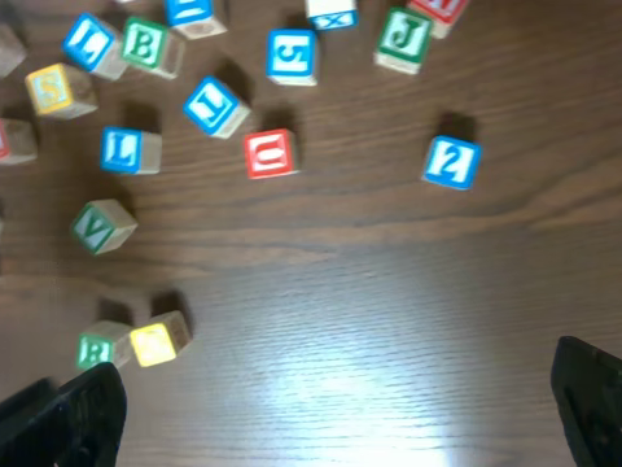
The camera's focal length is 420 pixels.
**Which direction of camera yaw, right or left, would bring the green block at (144, 33) closer to the middle of the image?**
left

**Seen from the wrist camera, should the robot steer its gripper right or left to retreat from the green block at (144, 33)?**
right

**Relative to the pale yellow-faced cube at (162, 337), is steering to the left a move toward or away from it?**
toward

